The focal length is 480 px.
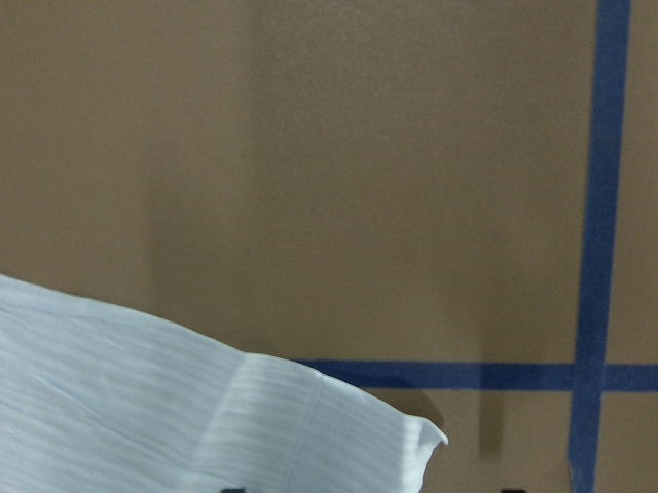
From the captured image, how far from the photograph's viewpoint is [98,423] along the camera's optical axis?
0.170 m

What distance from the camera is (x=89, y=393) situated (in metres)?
0.169

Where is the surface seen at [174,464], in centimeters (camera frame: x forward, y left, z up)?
(17.0, 5.6, -7.9)

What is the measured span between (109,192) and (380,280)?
0.097 metres

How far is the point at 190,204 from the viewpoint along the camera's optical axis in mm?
161

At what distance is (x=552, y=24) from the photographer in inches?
5.84

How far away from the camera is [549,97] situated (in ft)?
0.495

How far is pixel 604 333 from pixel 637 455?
0.046 metres

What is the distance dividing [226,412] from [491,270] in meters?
0.104

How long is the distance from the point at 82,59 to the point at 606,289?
0.189m

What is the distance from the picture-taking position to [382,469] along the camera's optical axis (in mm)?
161

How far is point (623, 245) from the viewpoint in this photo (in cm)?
15.5

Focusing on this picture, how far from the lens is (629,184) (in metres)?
0.153

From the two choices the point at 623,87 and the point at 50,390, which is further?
the point at 50,390

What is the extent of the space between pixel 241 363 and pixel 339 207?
0.064 metres

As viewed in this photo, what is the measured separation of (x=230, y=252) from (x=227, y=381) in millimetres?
45

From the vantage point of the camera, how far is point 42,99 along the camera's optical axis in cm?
15.9

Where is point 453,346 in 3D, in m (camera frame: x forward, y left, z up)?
(0.162, -0.042, -0.035)

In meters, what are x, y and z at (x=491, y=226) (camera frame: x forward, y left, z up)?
(0.157, -0.053, 0.006)
